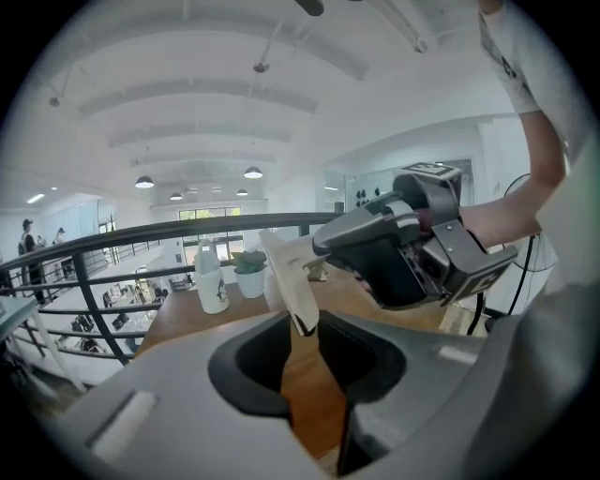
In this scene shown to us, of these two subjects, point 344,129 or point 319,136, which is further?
point 319,136

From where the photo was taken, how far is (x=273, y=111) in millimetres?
2635

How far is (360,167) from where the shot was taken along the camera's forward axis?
3.696 m

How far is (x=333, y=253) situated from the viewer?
0.145 meters

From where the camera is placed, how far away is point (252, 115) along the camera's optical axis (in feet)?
8.823

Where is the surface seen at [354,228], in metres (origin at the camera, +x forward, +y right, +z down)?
(0.126, 0.050, -0.012)

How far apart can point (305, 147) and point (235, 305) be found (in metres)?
3.942

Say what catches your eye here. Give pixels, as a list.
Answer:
- clip (289, 280)

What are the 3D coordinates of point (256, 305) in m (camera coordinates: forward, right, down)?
(0.410, -0.140, 0.202)

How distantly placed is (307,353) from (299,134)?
4.446 metres

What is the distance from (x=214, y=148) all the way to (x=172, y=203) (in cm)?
294.1

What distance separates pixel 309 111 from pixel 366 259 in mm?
4066

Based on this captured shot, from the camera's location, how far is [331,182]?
400.7 cm

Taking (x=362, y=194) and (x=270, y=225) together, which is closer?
(x=270, y=225)

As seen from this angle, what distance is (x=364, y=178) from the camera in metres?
4.019

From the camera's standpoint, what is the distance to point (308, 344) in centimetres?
26.3

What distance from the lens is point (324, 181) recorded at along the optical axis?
3797 millimetres

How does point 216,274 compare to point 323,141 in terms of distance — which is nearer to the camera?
point 216,274
